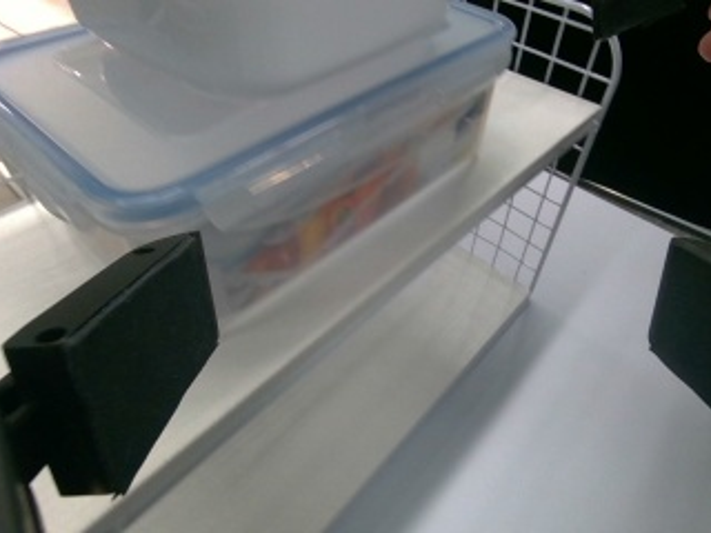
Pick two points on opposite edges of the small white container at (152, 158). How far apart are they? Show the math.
Physical size ≈ 18.8 cm
Edges: (21, 178), (472, 152)
Apparent size = √((472 − 21)² + (178 − 152)²) = 452 px
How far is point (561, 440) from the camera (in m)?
0.365
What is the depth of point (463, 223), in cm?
22.8
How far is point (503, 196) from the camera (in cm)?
25.0
